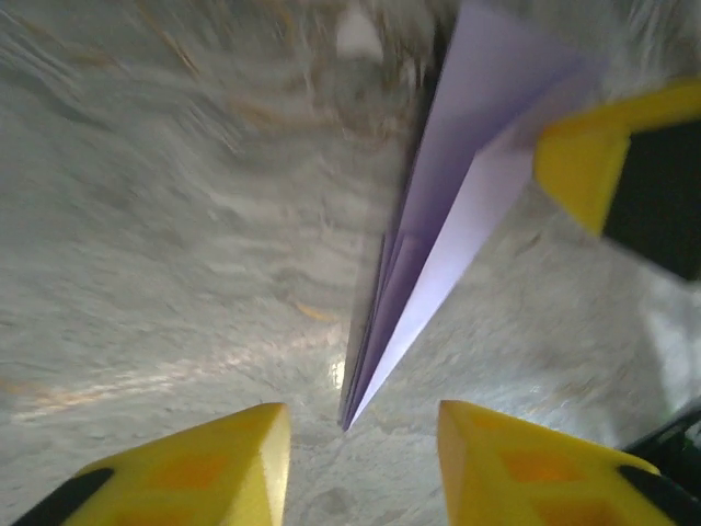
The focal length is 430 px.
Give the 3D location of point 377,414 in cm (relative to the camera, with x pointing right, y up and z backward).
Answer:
(1.1, -7.5, -21.4)

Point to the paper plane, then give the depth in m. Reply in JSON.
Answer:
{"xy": [444, 225], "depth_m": 0.197}

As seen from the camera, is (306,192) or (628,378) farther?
(628,378)

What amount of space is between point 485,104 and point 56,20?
6.36 inches

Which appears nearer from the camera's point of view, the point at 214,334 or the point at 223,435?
the point at 223,435

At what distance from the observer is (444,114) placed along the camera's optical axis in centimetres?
18.6

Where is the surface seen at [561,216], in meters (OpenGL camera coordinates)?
(0.123, 0.028, -0.256)

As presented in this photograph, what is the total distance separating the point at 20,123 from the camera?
0.395 ft

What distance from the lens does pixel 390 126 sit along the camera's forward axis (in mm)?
183

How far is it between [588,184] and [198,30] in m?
0.14

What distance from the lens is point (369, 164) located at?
7.15 inches

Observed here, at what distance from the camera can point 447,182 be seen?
0.20m

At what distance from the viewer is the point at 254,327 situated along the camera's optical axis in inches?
6.71

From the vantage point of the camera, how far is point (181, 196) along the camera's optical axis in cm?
14.6

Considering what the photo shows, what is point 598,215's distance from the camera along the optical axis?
14.7 cm

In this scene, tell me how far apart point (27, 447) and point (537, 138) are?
0.23 meters

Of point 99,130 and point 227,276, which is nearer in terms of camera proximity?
point 99,130

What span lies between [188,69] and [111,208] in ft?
0.17
